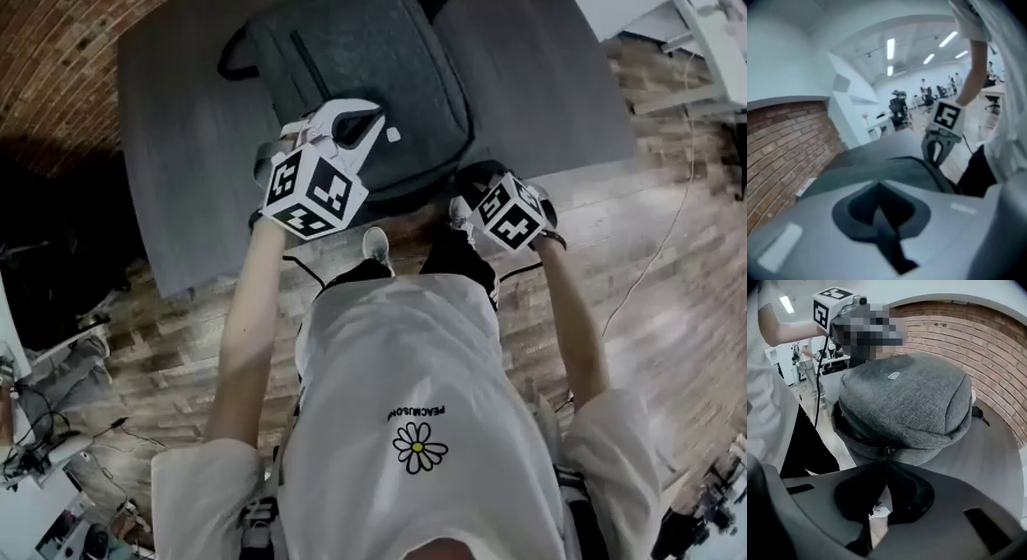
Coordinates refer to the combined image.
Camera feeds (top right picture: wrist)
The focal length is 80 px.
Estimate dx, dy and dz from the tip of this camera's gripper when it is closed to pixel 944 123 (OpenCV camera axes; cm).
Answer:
(13.6, -9.1, 5.8)

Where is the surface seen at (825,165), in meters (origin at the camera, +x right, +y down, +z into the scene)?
(-0.567, 0.243, 0.627)

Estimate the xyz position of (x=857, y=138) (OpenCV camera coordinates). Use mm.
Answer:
(-380, -18, 1019)

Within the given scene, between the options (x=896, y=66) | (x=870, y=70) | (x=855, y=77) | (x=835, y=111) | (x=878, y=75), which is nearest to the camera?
(x=835, y=111)

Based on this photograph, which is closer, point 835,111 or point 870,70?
point 835,111

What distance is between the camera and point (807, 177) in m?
0.41

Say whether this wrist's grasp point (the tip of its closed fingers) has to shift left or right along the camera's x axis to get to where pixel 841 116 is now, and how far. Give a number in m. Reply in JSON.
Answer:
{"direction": "left", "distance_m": 0.551}

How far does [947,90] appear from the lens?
13.351 feet

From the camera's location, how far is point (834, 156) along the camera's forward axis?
0.76 m

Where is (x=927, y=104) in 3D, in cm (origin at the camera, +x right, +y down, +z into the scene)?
(189.1, -164.9, 349.3)

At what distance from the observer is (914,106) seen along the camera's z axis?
4.91 metres

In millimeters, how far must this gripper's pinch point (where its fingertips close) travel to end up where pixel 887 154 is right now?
363

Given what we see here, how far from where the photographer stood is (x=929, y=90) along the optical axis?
3.18 meters

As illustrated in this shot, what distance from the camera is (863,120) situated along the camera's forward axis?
67.56 inches

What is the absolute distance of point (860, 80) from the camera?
2478 mm

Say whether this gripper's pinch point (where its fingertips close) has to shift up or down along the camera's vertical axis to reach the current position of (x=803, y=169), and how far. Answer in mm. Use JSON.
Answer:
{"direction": "down", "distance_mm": 173}

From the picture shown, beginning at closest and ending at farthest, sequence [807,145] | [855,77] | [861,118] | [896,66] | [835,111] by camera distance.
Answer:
[807,145] → [835,111] → [861,118] → [855,77] → [896,66]

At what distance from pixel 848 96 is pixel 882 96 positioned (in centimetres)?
421.9

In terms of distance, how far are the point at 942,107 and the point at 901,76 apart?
18.826 ft

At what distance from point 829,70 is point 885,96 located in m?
4.58

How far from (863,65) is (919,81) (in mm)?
3468

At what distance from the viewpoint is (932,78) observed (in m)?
4.14

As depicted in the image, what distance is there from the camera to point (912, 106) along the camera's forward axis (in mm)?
4929

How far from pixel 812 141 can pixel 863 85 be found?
9.446 feet

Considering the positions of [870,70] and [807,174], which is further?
[870,70]

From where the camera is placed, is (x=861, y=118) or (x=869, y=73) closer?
(x=861, y=118)

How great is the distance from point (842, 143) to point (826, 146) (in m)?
0.26
